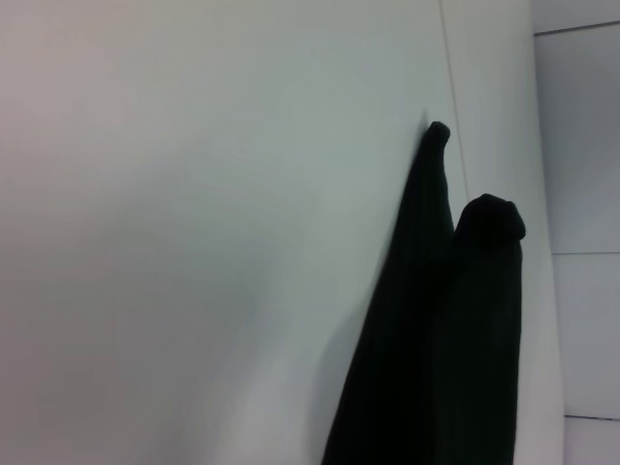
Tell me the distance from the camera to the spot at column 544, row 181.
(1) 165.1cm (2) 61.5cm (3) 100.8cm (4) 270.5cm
(3) 100.8cm
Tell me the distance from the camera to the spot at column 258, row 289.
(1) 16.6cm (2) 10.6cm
(1) 16.6cm
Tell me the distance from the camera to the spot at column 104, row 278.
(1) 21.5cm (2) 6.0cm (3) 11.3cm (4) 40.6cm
(3) 11.3cm
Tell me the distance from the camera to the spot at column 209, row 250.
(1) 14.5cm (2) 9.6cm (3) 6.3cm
(1) 14.5cm
